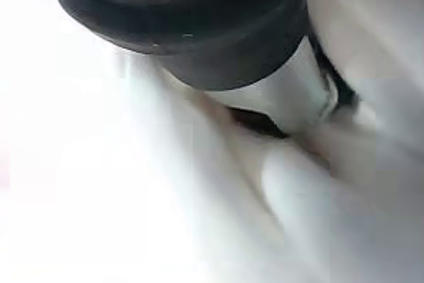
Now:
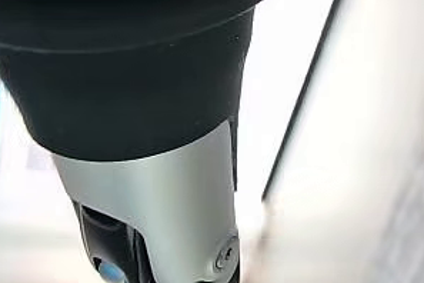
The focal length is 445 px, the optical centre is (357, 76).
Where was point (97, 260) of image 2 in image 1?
on the gripper
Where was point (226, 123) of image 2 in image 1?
on the gripper
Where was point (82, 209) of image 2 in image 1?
on the gripper
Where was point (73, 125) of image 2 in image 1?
on the gripper
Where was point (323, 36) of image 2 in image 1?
hidden
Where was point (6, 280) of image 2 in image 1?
out of view
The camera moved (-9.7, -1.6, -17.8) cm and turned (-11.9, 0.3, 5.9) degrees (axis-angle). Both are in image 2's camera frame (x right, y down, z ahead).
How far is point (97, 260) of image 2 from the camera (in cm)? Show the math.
In image 1: it moves with the camera, so can't triangulate
Estimated depth ≈ 9.6 cm
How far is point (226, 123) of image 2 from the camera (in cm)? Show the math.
In image 1: it moves with the camera, so can't triangulate
Estimated depth ≈ 8.4 cm
